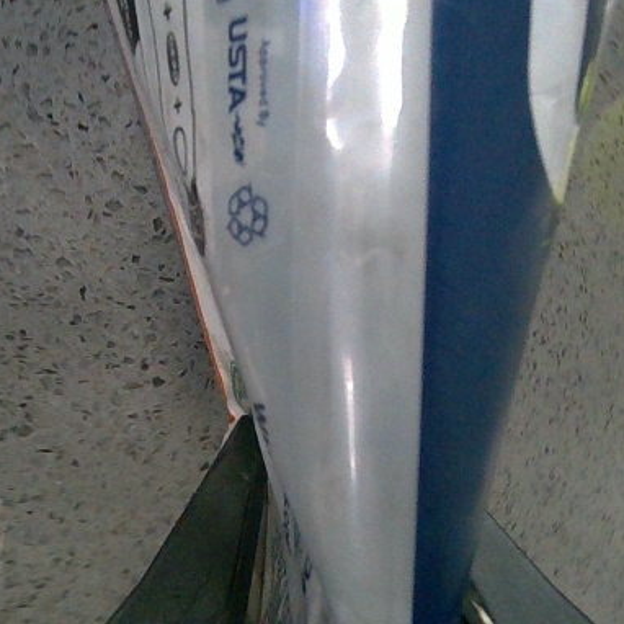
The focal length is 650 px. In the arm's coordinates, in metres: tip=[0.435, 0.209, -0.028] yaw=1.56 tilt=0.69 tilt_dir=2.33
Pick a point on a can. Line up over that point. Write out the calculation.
Can: pixel (379, 303)
Going straight down, the gripper lands at: (159, 376)
Offset right in the image ≈ -0.020 m (measured in the arm's xy plane; from this camera angle, the point appears right of the landing spot)
Offset up in the image ≈ 0.024 m
Image right, in the arm's axes = (cos(yaw), sin(yaw)) = (cos(1.56), sin(1.56)) = (0.011, 1.000)
Image up, in the arm's axes = (-sin(yaw), cos(yaw)) = (-1.000, 0.011)
Move = offset right * image right + offset up * image up = -0.020 * (0.011, 1.000) + 0.024 * (-1.000, 0.011) = (-0.024, -0.020) m
Target = tip + move = (0.435, 0.209) + (-0.024, -0.020) = (0.411, 0.189) m
Distance to move = sqrt((-0.024)^2 + (-0.020)^2) = 0.031 m
Lined up before moving (within 0.02 m)? 0.031 >= 0.02, so no
